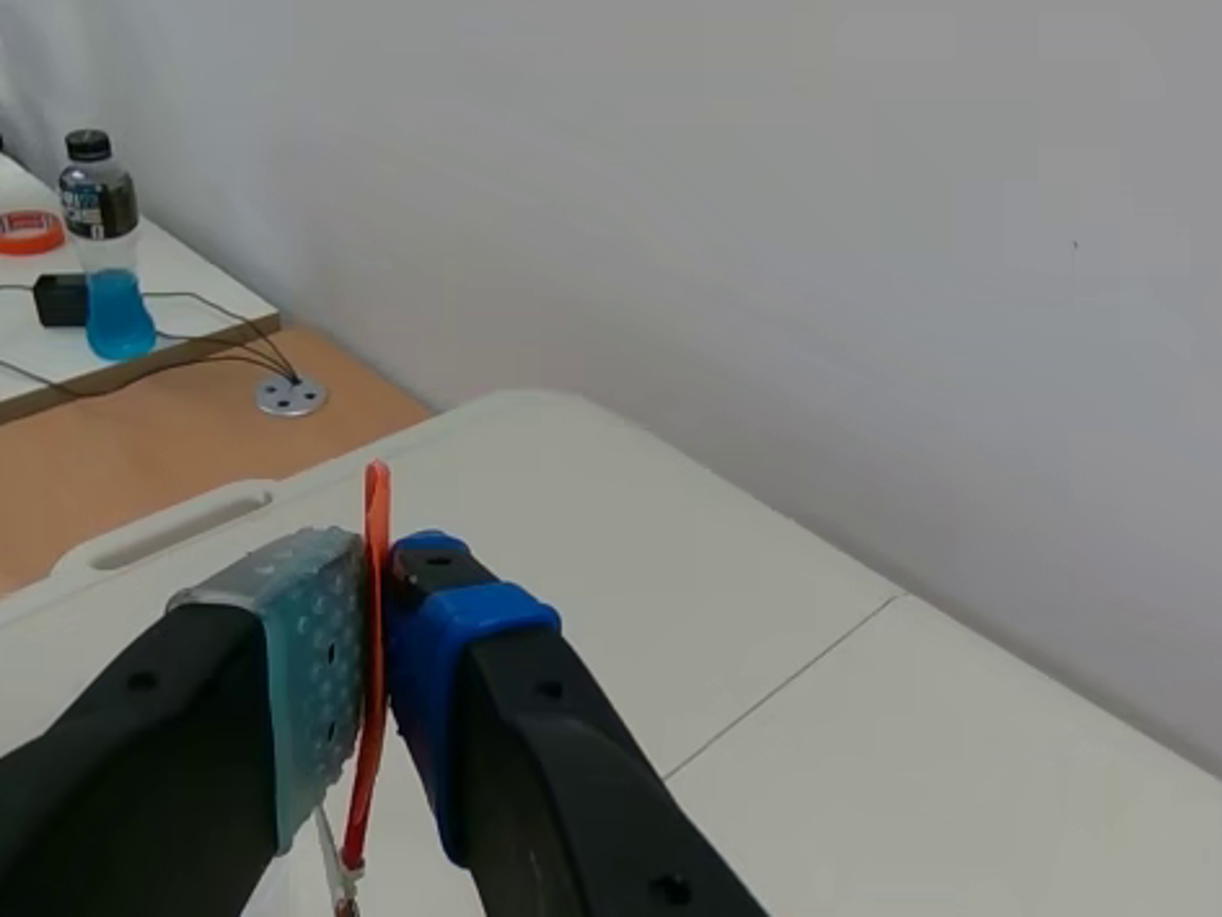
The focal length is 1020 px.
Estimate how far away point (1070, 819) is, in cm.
43.5
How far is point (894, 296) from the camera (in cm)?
62.5
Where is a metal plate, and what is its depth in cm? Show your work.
Location: (283, 397)
Endpoints: (257, 396), (327, 396)
Span in pixels = 327 - 257 = 70 px
Real span ≈ 7.0 cm
Distance = focal length × real span / span in pixels = 1020 × 7.0 / 70 = 102.0 cm
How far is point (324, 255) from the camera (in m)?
1.065
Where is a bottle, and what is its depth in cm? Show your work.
Location: (99, 190)
Endpoints: (85, 129), (129, 358)
Span in pixels = √((129 - 85)² + (358 - 129)²) = 233 px
Real span ≈ 22.5 cm
Distance = focal length × real span / span in pixels = 1020 × 22.5 / 233 = 98.5 cm
